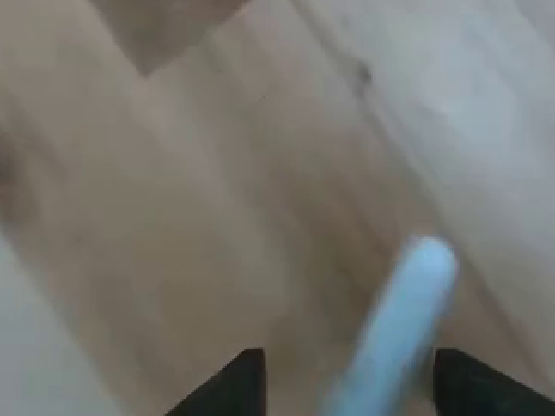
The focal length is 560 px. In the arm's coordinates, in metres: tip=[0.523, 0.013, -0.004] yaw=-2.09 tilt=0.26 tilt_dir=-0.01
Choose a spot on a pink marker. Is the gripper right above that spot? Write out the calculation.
Pink marker: at (368, 387)
Going straight down, the gripper lands at: (351, 364)
Offset right in the image ≈ 0.003 m
Offset up in the image ≈ -0.004 m
Image right, in the arm's axes = (cos(yaw), sin(yaw)) = (cos(-2.09), sin(-2.09)) = (-0.496, -0.868)
Image up, in the arm's axes = (-sin(yaw), cos(yaw)) = (0.868, -0.496)
Move = offset right × image right + offset up × image up = 0.003 × (-0.496, -0.868) + (-0.004) × (0.868, -0.496) = (-0.005, -0.001) m
Goal = tip + move = (0.523, 0.013) + (-0.005, -0.001) = (0.518, 0.012) m
Distance to move = √((-0.005)² + (-0.001)²) = 0.005 m
Lined up (within 0.02 m)? 0.005 < 0.02, so yes
